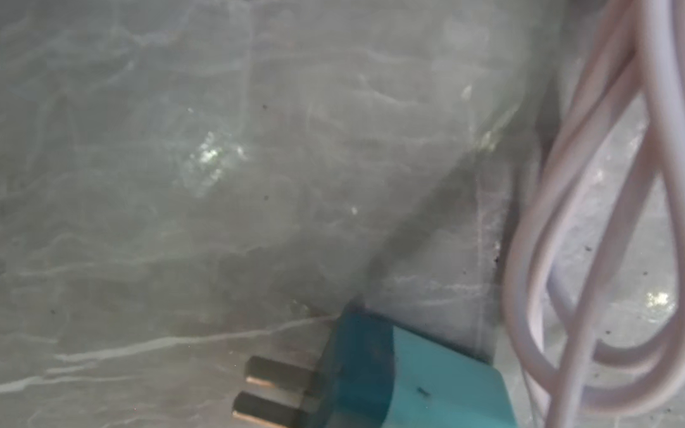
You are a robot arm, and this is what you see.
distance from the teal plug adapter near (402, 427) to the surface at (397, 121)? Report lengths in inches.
approx. 2.3 in
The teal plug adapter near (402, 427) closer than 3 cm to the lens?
no
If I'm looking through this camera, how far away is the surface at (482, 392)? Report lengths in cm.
approx. 9.3 cm
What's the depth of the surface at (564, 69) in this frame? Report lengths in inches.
approx. 3.2 in
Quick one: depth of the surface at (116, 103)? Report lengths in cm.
approx. 9.4 cm
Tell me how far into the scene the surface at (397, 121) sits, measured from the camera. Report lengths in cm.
approx. 8.8 cm
